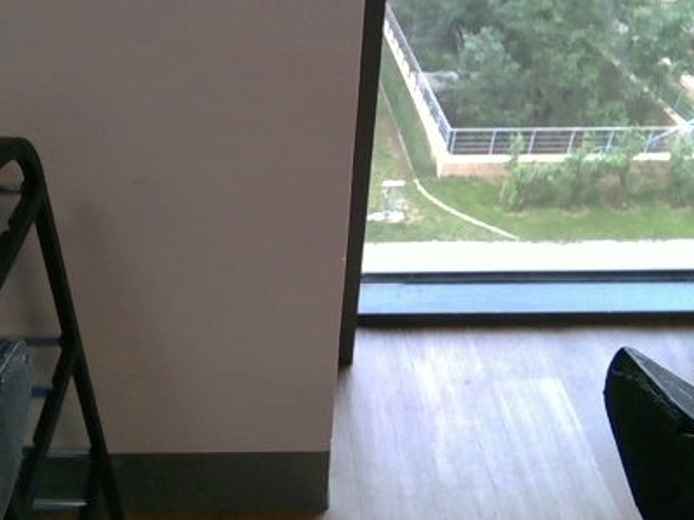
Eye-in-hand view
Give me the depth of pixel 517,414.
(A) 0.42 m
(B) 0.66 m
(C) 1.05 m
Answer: (C)
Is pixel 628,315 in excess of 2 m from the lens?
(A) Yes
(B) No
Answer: (B)
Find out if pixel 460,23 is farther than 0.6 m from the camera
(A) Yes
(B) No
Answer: (A)
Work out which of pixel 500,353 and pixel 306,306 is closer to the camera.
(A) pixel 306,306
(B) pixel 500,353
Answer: (A)
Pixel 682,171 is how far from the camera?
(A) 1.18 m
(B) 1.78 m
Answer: (A)
